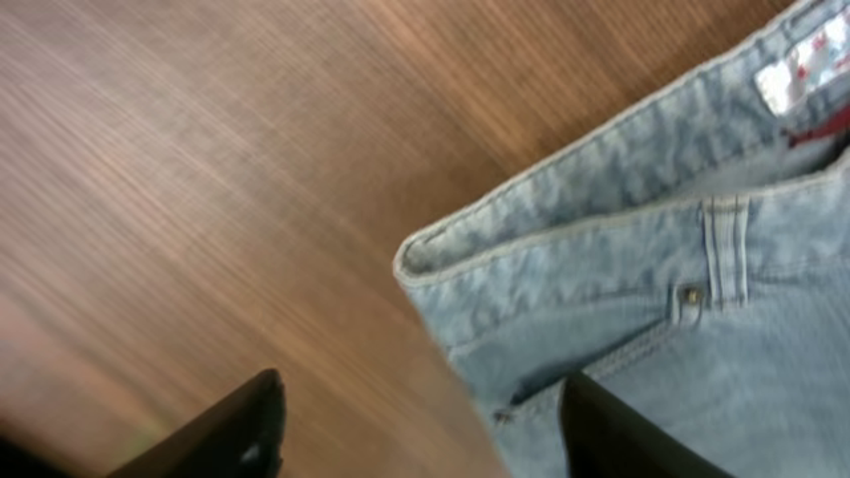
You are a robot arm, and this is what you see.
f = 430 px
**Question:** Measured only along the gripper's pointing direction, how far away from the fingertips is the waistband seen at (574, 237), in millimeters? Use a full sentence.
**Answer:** The axial distance from the jaws to the waistband seen at (574, 237) is 76 mm.

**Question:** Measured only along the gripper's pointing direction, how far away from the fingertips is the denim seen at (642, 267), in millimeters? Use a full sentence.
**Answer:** The axial distance from the jaws to the denim seen at (642, 267) is 76 mm.

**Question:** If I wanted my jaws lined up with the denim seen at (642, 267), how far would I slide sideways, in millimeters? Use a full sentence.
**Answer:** Seen from the wrist camera, the denim seen at (642, 267) is offset from the fingertips by 86 mm right.

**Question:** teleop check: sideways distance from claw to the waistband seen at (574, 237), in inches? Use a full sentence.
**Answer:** Relative to the jaws, the side-to-side position of the waistband seen at (574, 237) is 2.2 in right.

